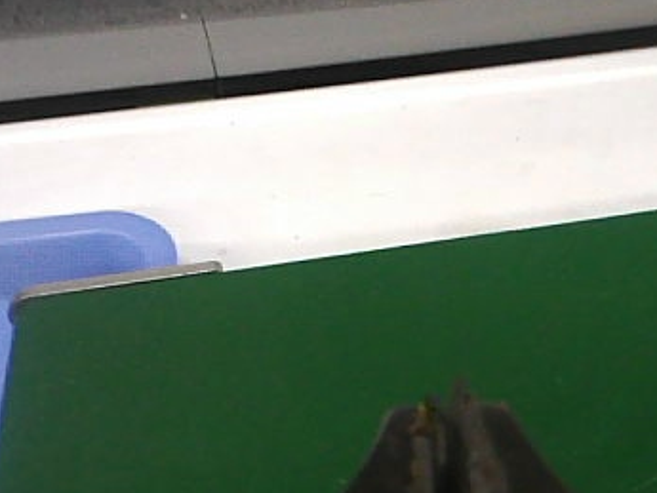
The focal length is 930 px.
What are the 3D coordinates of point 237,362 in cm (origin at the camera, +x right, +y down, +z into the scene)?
(-3.2, 4.1, 33.7)

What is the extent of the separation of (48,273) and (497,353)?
22.3 cm

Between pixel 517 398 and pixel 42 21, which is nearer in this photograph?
pixel 517 398

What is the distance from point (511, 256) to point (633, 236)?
4.9 centimetres

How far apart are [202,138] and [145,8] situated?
0.071m

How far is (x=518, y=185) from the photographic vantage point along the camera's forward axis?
0.465m

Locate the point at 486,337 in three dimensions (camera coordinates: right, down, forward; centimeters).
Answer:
(5.7, 3.3, 33.2)

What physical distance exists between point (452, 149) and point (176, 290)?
18.8cm

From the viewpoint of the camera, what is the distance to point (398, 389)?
12.69 inches

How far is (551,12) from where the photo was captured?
0.516 m

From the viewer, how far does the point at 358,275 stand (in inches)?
14.04

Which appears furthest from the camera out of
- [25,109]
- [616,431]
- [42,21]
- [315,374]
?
[25,109]

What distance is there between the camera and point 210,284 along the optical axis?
360 mm

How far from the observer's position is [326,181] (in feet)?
1.580

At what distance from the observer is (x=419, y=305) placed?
1.129 ft

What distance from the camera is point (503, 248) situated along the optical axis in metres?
0.357

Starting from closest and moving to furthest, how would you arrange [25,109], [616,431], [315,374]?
[616,431]
[315,374]
[25,109]

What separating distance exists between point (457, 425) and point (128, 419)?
0.759 ft

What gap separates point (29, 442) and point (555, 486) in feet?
0.868

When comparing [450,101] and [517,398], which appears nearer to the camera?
[517,398]

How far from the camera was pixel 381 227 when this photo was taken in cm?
45.8

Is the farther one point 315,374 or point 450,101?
point 450,101

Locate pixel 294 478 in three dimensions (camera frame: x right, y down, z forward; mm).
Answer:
(-11, 75, 305)
